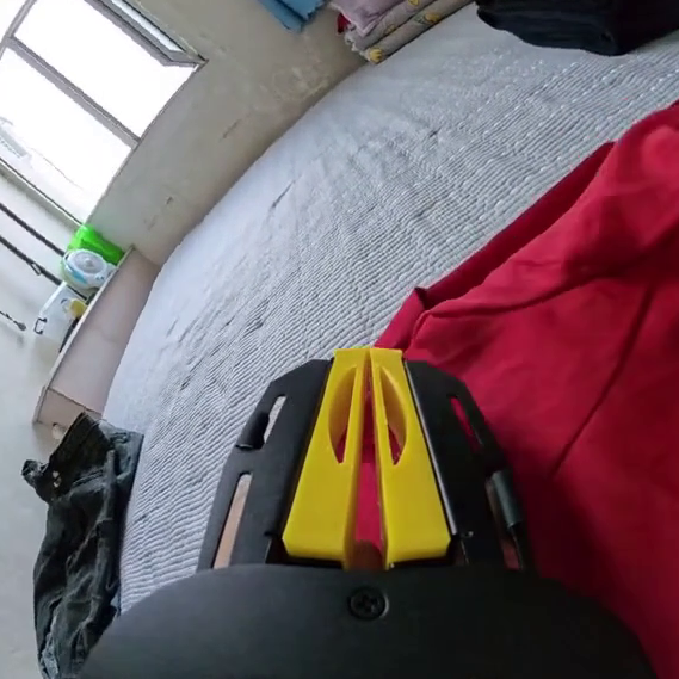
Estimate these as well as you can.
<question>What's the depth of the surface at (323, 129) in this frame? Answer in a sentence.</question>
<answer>The surface at (323, 129) sits about 1125 millimeters away.</answer>
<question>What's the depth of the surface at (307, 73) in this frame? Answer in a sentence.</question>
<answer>The surface at (307, 73) sits about 1727 millimeters away.</answer>
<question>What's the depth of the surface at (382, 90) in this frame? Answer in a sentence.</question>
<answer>The surface at (382, 90) sits about 917 millimeters away.</answer>
